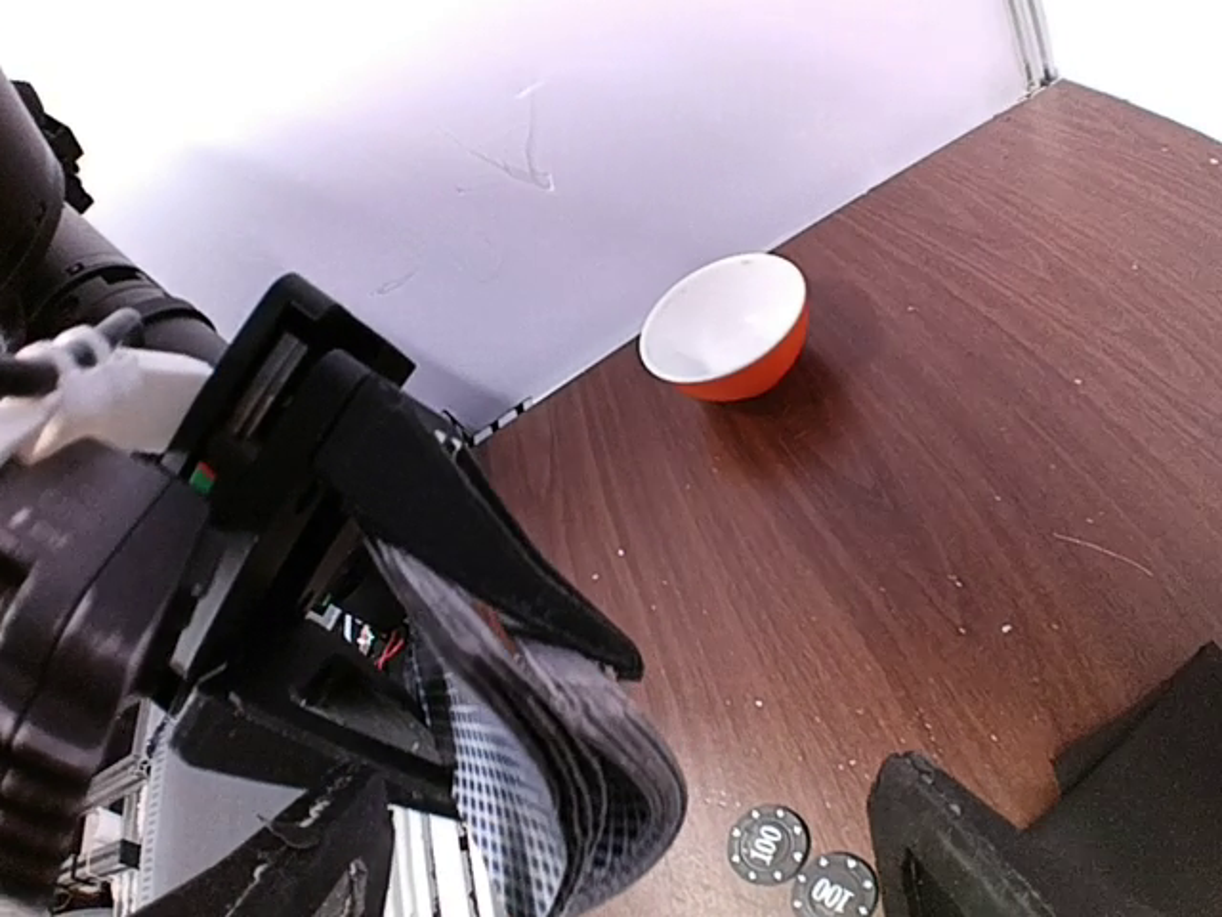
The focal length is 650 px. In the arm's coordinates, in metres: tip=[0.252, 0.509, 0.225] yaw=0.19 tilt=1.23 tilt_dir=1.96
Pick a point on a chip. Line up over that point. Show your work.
Chip: pixel (770, 839)
Spot straight below the gripper: (630, 802)
Error right in the picture ≈ -0.042 m (measured in the arm's xy plane; from this camera angle, the point appears right of the landing spot)
Error up in the picture ≈ 0.026 m (measured in the arm's xy plane; from this camera angle, the point appears below the landing spot)
Picture right, in the arm's axes = (cos(yaw), sin(yaw)) = (cos(0.19), sin(0.19)) = (0.982, 0.189)
Picture up, in the arm's axes = (-sin(yaw), cos(yaw)) = (-0.189, 0.982)
Move = error right · picture right + error up · picture up = -0.042 · (0.982, 0.189) + 0.026 · (-0.189, 0.982) = (-0.046, 0.018) m
New position = tip + move = (0.252, 0.509) + (-0.046, 0.018) = (0.206, 0.527) m
Distance to move = √((-0.046)² + 0.018²) = 0.049 m
Lined up before the move (within 0.02 m)? 0.049 ≥ 0.02, so no
